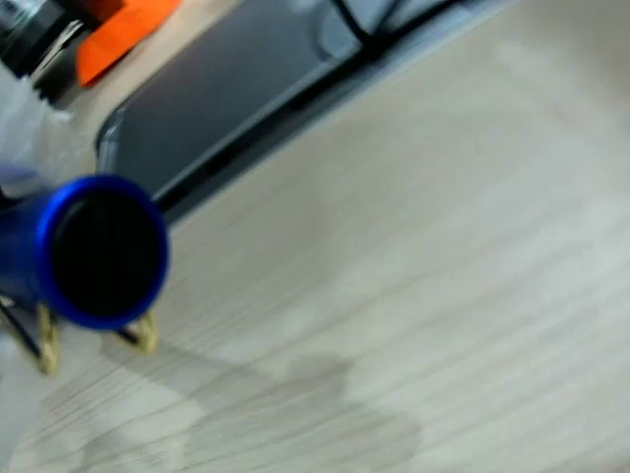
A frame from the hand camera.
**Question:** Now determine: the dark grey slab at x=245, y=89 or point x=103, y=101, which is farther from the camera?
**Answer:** point x=103, y=101

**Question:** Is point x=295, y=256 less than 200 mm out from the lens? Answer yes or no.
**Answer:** yes

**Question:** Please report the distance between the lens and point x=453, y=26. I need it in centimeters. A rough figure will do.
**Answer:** 15 cm

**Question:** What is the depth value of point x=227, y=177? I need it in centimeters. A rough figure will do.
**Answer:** 17 cm

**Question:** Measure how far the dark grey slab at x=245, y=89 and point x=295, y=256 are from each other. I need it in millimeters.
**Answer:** 81 mm

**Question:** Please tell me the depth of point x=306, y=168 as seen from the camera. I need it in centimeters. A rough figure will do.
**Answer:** 16 cm

